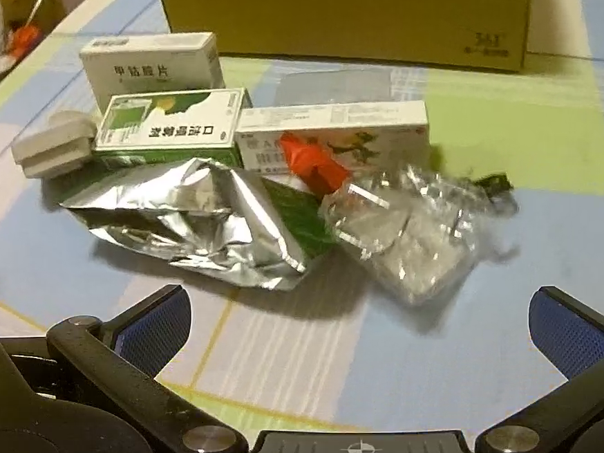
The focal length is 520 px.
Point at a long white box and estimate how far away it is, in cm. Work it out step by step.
Position in the image: (332, 134)
Endpoints: (239, 146), (429, 134)
Apparent size = √((429 − 239)² + (146 − 134)²) = 190 px
Real size ≈ 12.6 cm
Depth = focal length × real size / apparent size = 520 × 12.6 / 190 = 34.5 cm
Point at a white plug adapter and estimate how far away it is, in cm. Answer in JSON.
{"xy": [54, 153], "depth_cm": 32.9}
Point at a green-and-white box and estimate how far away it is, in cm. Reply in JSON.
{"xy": [168, 128], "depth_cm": 35.3}
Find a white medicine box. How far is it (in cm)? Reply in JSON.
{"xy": [151, 63], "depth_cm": 37.6}
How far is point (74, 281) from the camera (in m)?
0.296
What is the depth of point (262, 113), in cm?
34.8
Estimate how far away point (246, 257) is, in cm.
26.6
